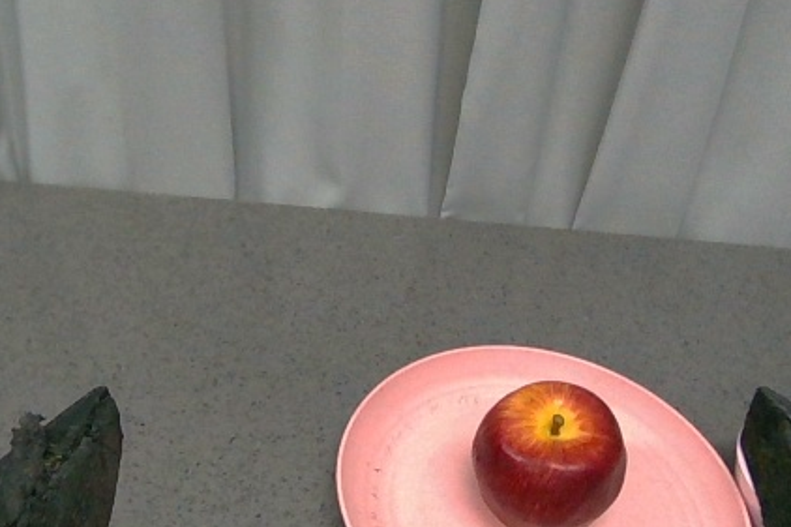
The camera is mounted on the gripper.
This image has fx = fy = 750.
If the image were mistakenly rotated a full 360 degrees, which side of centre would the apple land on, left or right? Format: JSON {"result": "right"}
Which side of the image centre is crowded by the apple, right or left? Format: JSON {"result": "right"}
